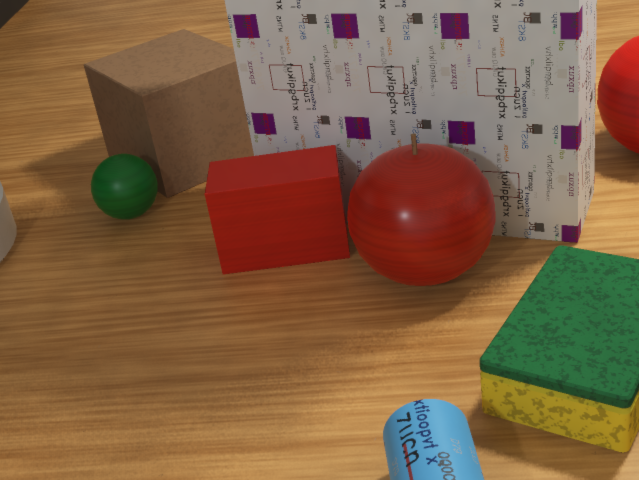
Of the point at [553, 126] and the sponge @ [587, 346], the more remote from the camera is the point at [553, 126].
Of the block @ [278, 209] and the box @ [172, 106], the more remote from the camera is the box.
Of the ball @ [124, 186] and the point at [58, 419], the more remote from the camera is the ball @ [124, 186].
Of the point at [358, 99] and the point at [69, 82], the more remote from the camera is the point at [69, 82].
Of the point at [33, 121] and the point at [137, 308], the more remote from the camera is the point at [33, 121].
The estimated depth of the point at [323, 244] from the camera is fifty-one centimetres.
